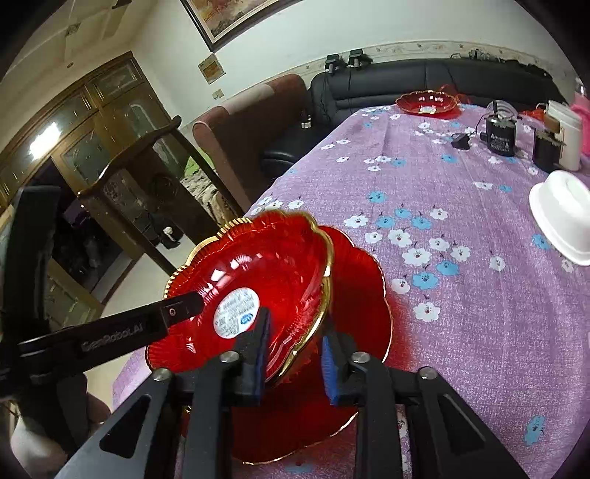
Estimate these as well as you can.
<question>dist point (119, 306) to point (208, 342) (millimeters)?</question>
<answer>2631</answer>
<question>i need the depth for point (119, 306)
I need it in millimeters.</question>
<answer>1950</answer>
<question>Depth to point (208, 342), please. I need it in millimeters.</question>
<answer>156</answer>
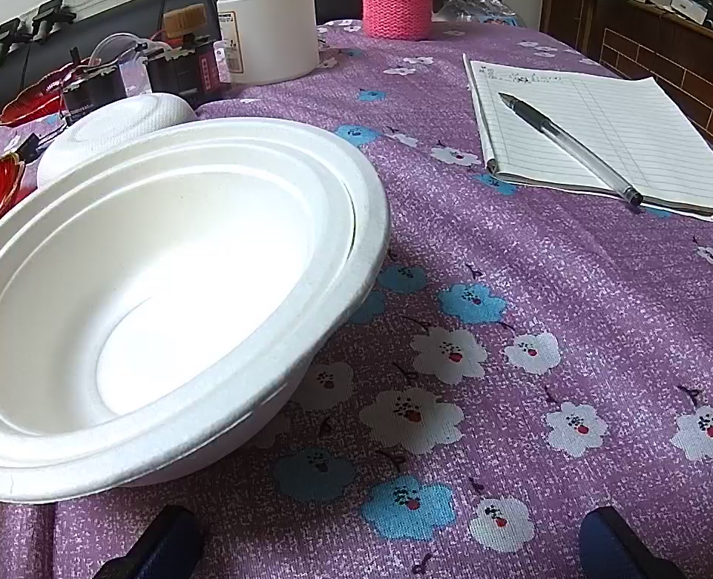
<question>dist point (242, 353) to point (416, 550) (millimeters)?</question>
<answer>67</answer>
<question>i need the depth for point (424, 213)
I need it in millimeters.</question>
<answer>196</answer>
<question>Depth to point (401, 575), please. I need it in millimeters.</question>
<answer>94</answer>
